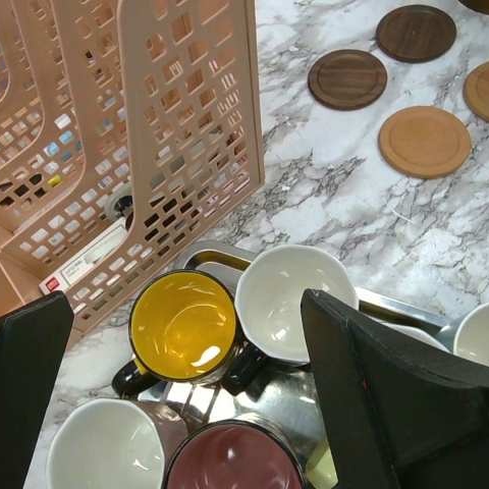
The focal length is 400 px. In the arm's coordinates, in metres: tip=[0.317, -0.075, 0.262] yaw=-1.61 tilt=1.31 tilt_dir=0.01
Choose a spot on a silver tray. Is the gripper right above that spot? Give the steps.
Silver tray: pixel (280, 397)
Where the gripper would land: (231, 363)
Offset right in the picture: about 0.033 m
Offset up in the picture: about -0.018 m
Picture right, in the arm's axes = (cos(yaw), sin(yaw)) = (cos(-1.61), sin(-1.61)) = (-0.039, -0.999)
Picture up, in the arm's axes = (-sin(yaw), cos(yaw)) = (0.999, -0.039)
Move = offset right * picture right + offset up * picture up = 0.033 * (-0.039, -0.999) + (-0.018) * (0.999, -0.039) = (-0.019, -0.032) m
Goal = tip + move = (0.317, -0.075) + (-0.019, -0.032) = (0.298, -0.107) m
Distance to move = sqrt((-0.019)^2 + (-0.032)^2) = 0.037 m
Lined up (within 0.02 m)? 0.037 >= 0.02, so no
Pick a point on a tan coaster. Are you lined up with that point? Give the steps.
Tan coaster: pixel (423, 140)
Where the gripper would land: (231, 363)
Offset right in the picture: about 0.206 m
Offset up in the picture: about 0.236 m
Picture right, in the arm's axes = (cos(yaw), sin(yaw)) = (cos(-1.61), sin(-1.61)) = (-0.039, -0.999)
Picture up, in the arm's axes = (-sin(yaw), cos(yaw)) = (0.999, -0.039)
Move = offset right * picture right + offset up * picture up = 0.206 * (-0.039, -0.999) + 0.236 * (0.999, -0.039) = (0.228, -0.215) m
Goal = tip + move = (0.317, -0.075) + (0.228, -0.215) = (0.545, -0.290) m
Distance to move = sqrt(0.228^2 + (-0.215)^2) = 0.313 m
Lined up (within 0.02 m)? 0.313 >= 0.02, so no
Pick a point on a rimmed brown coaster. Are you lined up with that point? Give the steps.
Rimmed brown coaster: pixel (346, 80)
Where the gripper would land: (231, 363)
Offset right in the picture: about 0.140 m
Offset up in the picture: about 0.330 m
Picture right, in the arm's axes = (cos(yaw), sin(yaw)) = (cos(-1.61), sin(-1.61)) = (-0.039, -0.999)
Picture up, in the arm's axes = (-sin(yaw), cos(yaw)) = (0.999, -0.039)
Move = offset right * picture right + offset up * picture up = 0.140 * (-0.039, -0.999) + 0.330 * (0.999, -0.039) = (0.324, -0.153) m
Goal = tip + move = (0.317, -0.075) + (0.324, -0.153) = (0.641, -0.228) m
Distance to move = sqrt(0.324^2 + (-0.153)^2) = 0.358 m
Lined up (within 0.02 m)? 0.358 >= 0.02, so no
